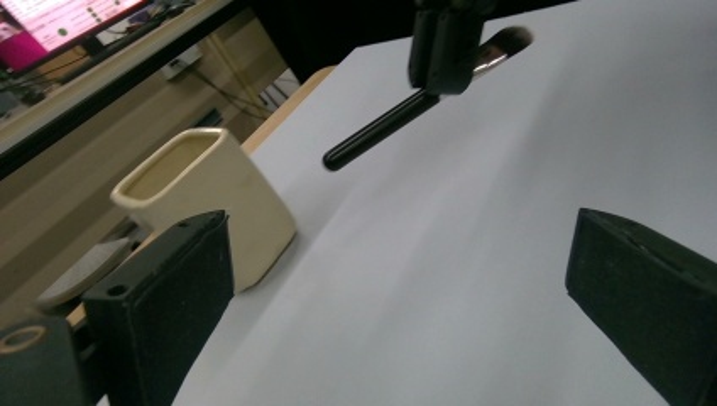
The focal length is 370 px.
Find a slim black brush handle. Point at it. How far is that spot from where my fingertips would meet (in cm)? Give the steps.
Where the fingertips would meet: pixel (390, 227), depth ≈ 11.4 cm
Slim black brush handle: pixel (415, 105), depth ≈ 20.3 cm
Forward = object depth - fingertip depth = 20.3 - 11.4 = 8.9 cm
Right of the fingertips ≈ 2.1 cm
Down from the fingertips ≈ -6.1 cm
Total distance = √(forward² + right² + down²) = √(8.9² + 2.1² + (-6.1)²) = 11.0 cm
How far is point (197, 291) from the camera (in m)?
0.077
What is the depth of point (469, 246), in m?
0.236
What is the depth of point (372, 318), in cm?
22.8
